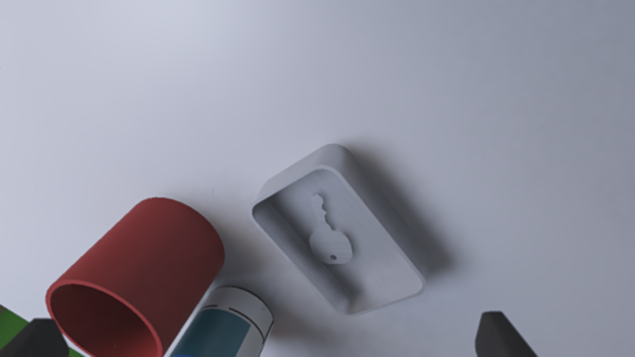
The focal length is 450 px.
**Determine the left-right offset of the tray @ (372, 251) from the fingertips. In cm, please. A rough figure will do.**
Should be 4 centimetres to the right.

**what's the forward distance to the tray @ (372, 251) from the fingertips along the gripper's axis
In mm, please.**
About 133 millimetres.

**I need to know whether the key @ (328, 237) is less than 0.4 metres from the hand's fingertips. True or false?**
True

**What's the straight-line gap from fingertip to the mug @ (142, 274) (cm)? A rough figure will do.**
approx 17 centimetres

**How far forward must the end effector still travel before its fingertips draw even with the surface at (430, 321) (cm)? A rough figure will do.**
12 centimetres in the pointing direction.

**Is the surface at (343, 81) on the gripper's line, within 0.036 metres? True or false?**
True

